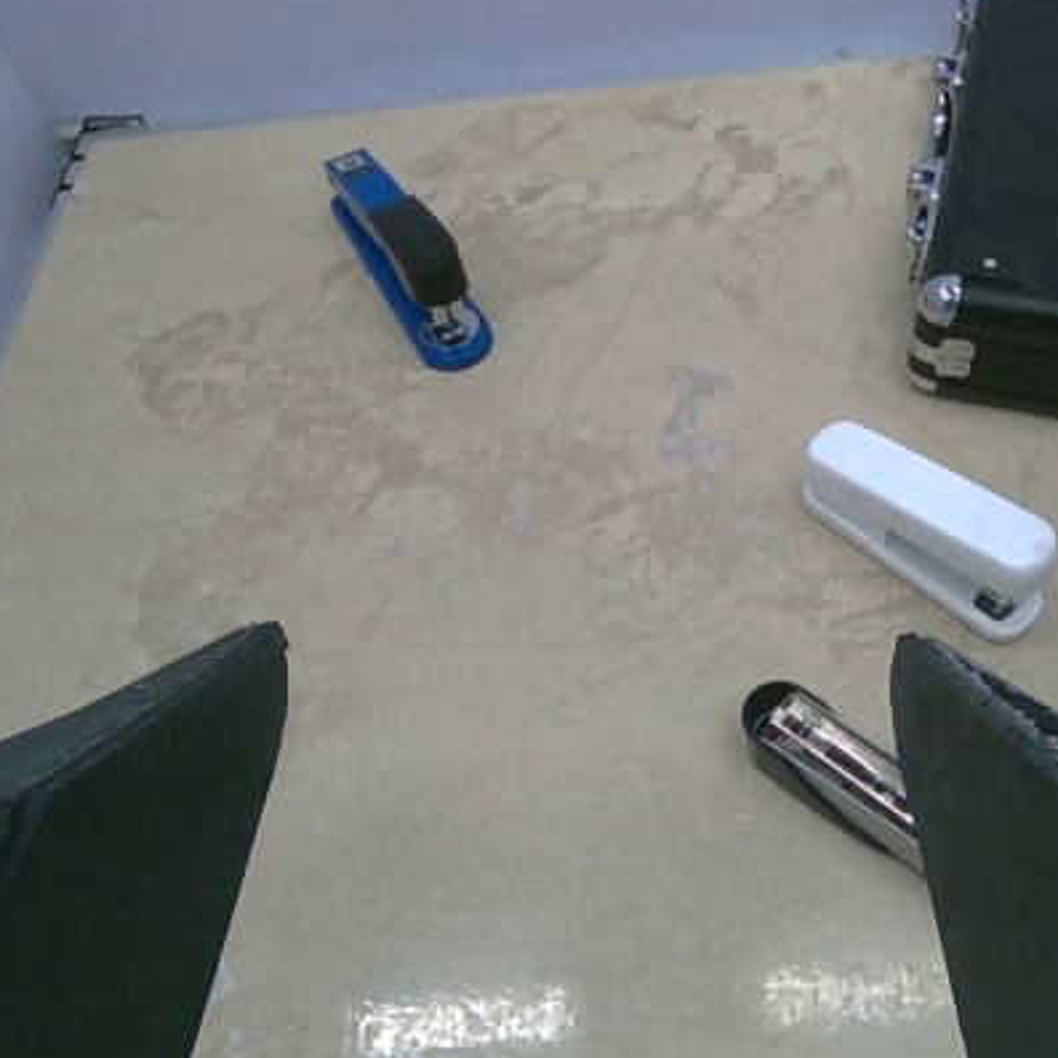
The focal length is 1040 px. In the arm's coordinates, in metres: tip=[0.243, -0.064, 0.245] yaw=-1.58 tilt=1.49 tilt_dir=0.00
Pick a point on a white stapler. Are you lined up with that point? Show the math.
White stapler: at (934, 526)
Going straight down, the gripper lands at: (682, 991)
Offset right in the image ≈ 0.100 m
Offset up in the image ≈ 0.145 m
Image right, in the arm's axes = (cos(yaw), sin(yaw)) = (cos(-1.58), sin(-1.58)) = (-0.009, -1.000)
Image up, in the arm's axes = (-sin(yaw), cos(yaw)) = (1.000, -0.009)
Move = offset right × image right + offset up × image up = 0.100 × (-0.009, -1.000) + 0.145 × (1.000, -0.009) = (0.144, -0.101) m
New position = tip + move = (0.243, -0.064) + (0.144, -0.101) = (0.387, -0.165) m
Length of the move = √(0.144² + (-0.101)²) = 0.176 m
Lined up (within 0.02 m)? 0.176 ≥ 0.02, so no
